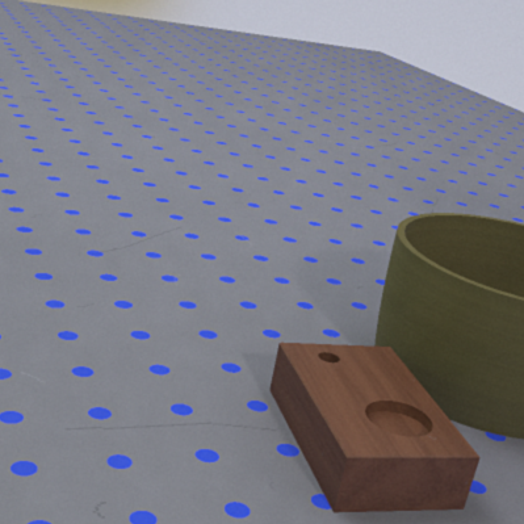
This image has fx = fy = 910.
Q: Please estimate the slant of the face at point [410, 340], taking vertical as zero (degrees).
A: 4
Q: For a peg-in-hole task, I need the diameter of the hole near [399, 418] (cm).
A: 2
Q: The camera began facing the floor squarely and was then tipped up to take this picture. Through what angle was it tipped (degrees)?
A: 70
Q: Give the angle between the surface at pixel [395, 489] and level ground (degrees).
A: 90
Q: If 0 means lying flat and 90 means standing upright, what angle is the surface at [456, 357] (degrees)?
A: 87
